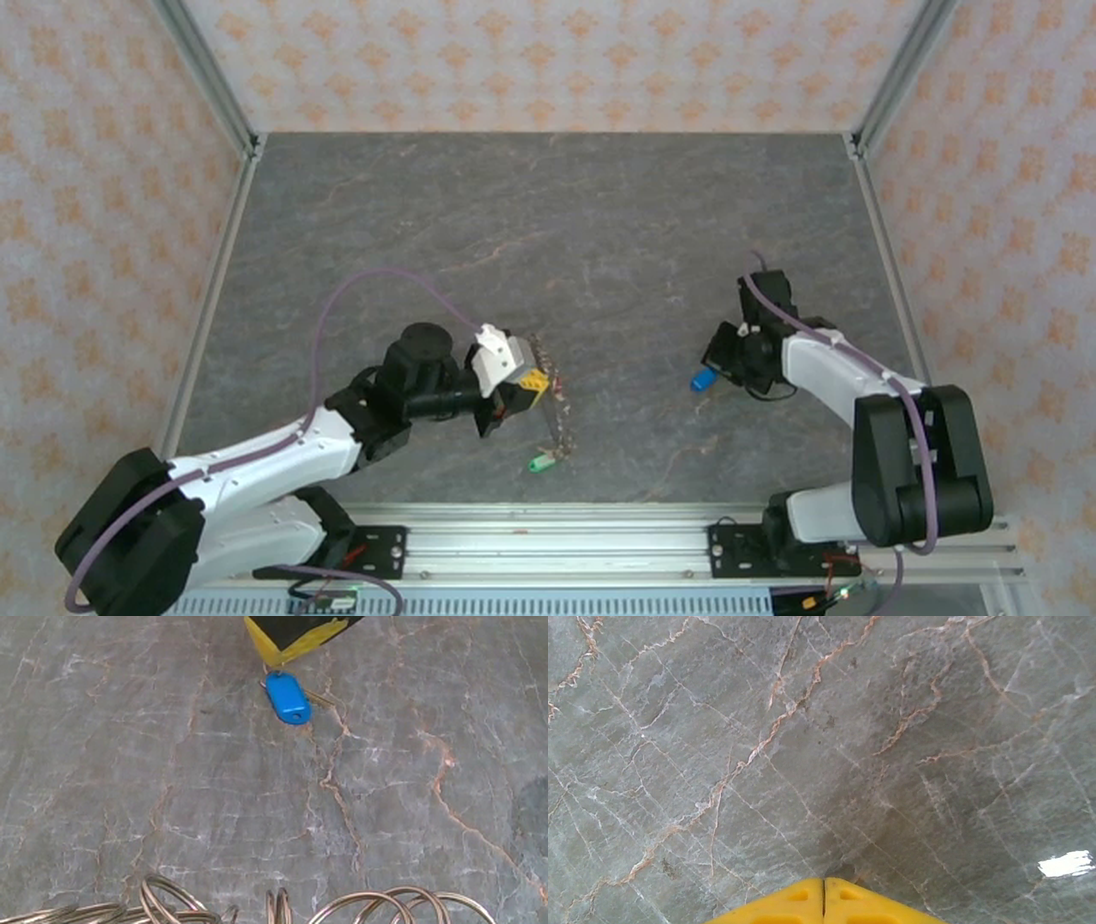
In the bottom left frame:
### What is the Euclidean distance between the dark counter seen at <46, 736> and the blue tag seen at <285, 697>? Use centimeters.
About 14.8 cm

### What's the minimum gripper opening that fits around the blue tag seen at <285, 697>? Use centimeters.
About 2.4 cm

